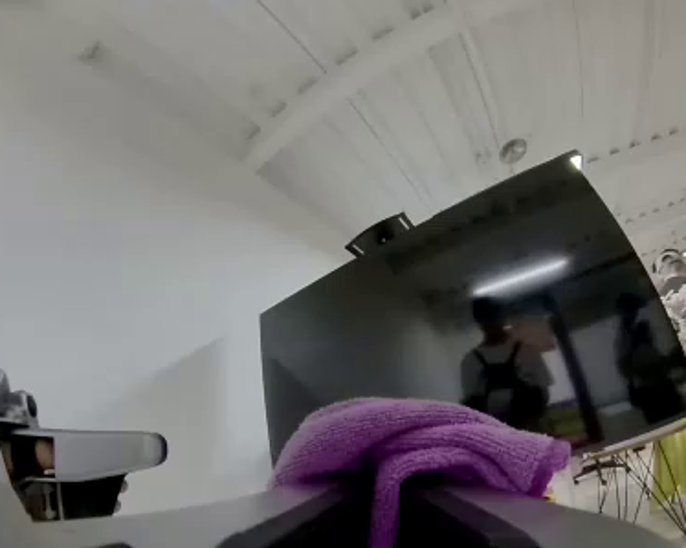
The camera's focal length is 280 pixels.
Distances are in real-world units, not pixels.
line length pixel [347, 220] to pixel [219, 200]: 1.27m.
line length pixel [433, 198] to pixel [342, 459]: 2.51m.
line length pixel [527, 121] to pixel [274, 178]: 1.86m.
depth to pixel [274, 178]: 1.94m.
pixel [527, 121] distance to camera: 1.69m.
camera-to-pixel [162, 275] distance: 1.00m.
farther from camera (pixel [433, 198] vs pixel [219, 200]): Pixel [433, 198].
pixel [347, 220] z-depth: 2.49m.
